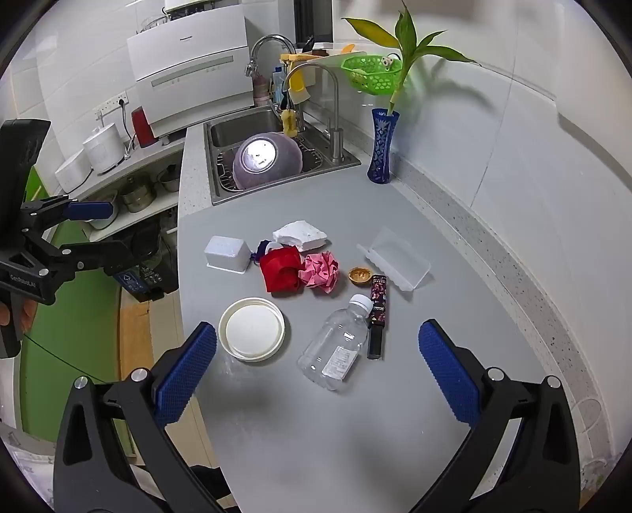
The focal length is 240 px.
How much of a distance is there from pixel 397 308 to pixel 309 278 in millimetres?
141

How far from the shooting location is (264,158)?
1.906ft

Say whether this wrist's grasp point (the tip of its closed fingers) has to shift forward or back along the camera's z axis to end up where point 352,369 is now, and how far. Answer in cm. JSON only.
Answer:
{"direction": "forward", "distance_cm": 16.3}

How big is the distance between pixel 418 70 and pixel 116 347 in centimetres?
185.9

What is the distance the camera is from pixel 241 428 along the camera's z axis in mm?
240

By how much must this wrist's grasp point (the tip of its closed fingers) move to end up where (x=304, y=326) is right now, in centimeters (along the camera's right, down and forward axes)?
(-1.7, 6.5, 20.6)

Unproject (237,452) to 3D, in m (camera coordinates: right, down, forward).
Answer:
(-0.097, 0.246, 0.217)

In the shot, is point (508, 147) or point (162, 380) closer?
point (162, 380)

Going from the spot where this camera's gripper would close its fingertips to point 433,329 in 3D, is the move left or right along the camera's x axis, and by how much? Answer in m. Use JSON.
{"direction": "right", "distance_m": 0.051}

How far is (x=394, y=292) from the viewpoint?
1.198ft

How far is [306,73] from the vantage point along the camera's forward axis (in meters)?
0.650

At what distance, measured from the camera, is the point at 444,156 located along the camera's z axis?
0.411 m

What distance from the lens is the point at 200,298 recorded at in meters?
0.367

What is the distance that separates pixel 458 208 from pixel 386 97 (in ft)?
1.054

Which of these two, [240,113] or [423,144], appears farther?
[240,113]

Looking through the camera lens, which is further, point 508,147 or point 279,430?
point 508,147

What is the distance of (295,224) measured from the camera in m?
0.438

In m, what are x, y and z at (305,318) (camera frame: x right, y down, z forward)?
(-0.014, 0.091, 0.344)

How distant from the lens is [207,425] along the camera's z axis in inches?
9.39

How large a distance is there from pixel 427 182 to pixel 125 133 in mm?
1644

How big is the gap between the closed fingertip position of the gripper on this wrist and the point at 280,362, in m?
0.209

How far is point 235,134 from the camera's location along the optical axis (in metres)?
1.042

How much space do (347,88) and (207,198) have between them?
1.715ft

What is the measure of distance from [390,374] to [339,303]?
13.0cm

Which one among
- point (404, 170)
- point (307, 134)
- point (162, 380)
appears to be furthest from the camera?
point (307, 134)

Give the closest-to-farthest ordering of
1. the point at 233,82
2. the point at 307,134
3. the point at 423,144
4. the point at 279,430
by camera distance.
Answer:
the point at 279,430, the point at 423,144, the point at 307,134, the point at 233,82

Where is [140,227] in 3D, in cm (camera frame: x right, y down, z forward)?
(-108.5, -17.1, 121.2)
